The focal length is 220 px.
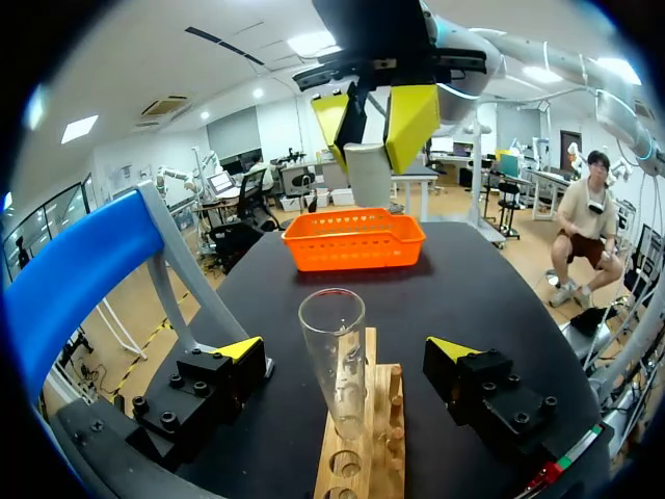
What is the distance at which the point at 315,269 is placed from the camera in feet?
1.56

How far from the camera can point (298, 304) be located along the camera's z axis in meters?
0.39

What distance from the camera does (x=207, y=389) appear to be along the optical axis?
0.167ft

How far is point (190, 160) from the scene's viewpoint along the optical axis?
4.20 metres

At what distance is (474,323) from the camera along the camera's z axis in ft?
0.96

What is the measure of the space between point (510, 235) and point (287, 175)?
3592 mm

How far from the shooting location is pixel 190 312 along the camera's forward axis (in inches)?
61.53

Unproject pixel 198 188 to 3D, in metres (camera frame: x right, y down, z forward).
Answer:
(-1.753, -0.870, 2.167)

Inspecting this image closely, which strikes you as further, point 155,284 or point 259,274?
point 259,274

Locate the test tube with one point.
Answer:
[336,352]

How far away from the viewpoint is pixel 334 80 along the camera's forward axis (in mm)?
123

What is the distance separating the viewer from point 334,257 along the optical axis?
45.3 cm

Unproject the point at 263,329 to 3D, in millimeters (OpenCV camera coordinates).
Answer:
(-133, 115, 340)

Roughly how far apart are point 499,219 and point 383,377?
130.79 inches

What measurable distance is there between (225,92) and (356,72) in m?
4.32

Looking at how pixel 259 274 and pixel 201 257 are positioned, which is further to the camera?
pixel 201 257

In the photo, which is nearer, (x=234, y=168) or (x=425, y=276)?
(x=425, y=276)

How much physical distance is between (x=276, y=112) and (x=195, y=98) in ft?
7.21
